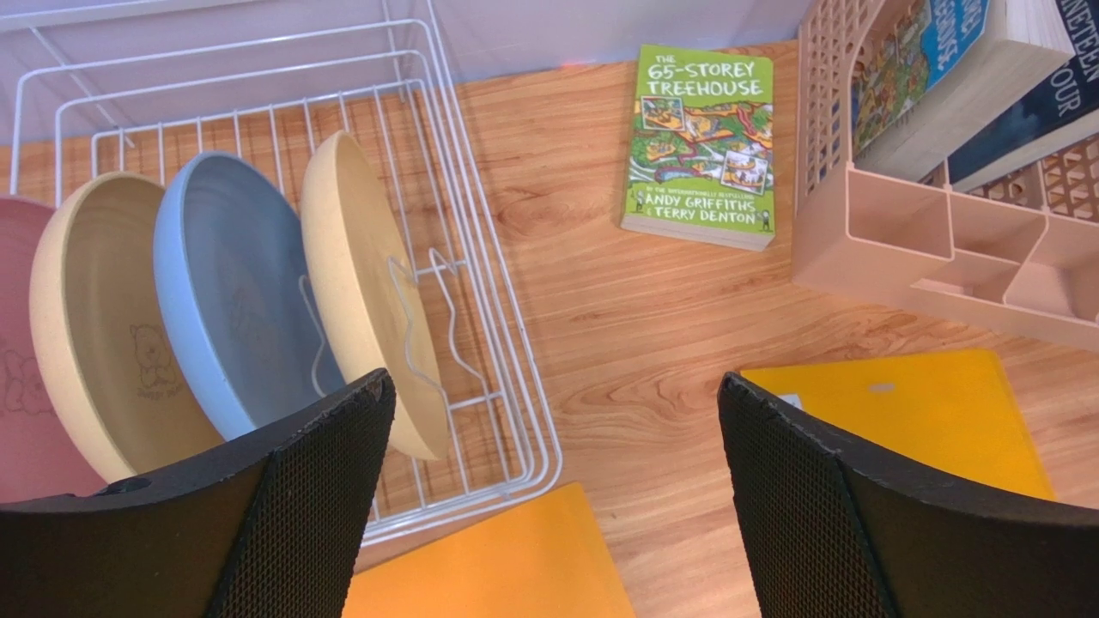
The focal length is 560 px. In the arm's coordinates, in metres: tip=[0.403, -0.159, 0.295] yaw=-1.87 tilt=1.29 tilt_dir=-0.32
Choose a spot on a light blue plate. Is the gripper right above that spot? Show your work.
Light blue plate: at (227, 239)
Where the gripper would land: (525, 493)
Error right in the picture: about -0.179 m
Error up in the picture: about 0.122 m
Picture right, in the arm's axes = (cos(yaw), sin(yaw)) = (cos(-1.87), sin(-1.87)) = (-0.295, -0.956)
Picture up, in the arm's axes = (-sin(yaw), cos(yaw)) = (0.956, -0.295)
Move = error right * picture right + error up * picture up = -0.179 * (-0.295, -0.956) + 0.122 * (0.956, -0.295) = (0.169, 0.135) m
Target = tip + move = (0.403, -0.159) + (0.169, 0.135) = (0.572, -0.024) m
Distance to move = sqrt(0.169^2 + 0.135^2) = 0.216 m
Lined up (within 0.02 m)? 0.216 >= 0.02, so no
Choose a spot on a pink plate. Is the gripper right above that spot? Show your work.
Pink plate: at (44, 466)
Where the gripper would land: (525, 493)
Error right in the picture: about -0.223 m
Error up in the picture: about -0.007 m (measured in the arm's xy plane; from this camera angle, the point appears above the landing spot)
Picture right, in the arm's axes = (cos(yaw), sin(yaw)) = (cos(-1.87), sin(-1.87)) = (-0.295, -0.956)
Picture up, in the arm's axes = (-sin(yaw), cos(yaw)) = (0.956, -0.295)
Move = error right * picture right + error up * picture up = -0.223 * (-0.295, -0.956) + (-0.007) * (0.956, -0.295) = (0.059, 0.215) m
Target = tip + move = (0.403, -0.159) + (0.059, 0.215) = (0.462, 0.056) m
Distance to move = sqrt(0.059^2 + 0.215^2) = 0.223 m
Lined up (within 0.02 m)? 0.223 >= 0.02, so no
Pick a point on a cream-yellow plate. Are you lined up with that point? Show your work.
Cream-yellow plate: at (349, 224)
Where the gripper would land: (525, 493)
Error right in the picture: about -0.089 m
Error up in the picture: about 0.096 m
Picture right, in the arm's axes = (cos(yaw), sin(yaw)) = (cos(-1.87), sin(-1.87)) = (-0.295, -0.956)
Picture up, in the arm's axes = (-sin(yaw), cos(yaw)) = (0.956, -0.295)
Move = error right * picture right + error up * picture up = -0.089 * (-0.295, -0.956) + 0.096 * (0.956, -0.295) = (0.118, 0.057) m
Target = tip + move = (0.403, -0.159) + (0.118, 0.057) = (0.521, -0.102) m
Distance to move = sqrt(0.118^2 + 0.057^2) = 0.131 m
Lined up (within 0.02 m)? 0.131 >= 0.02, so no
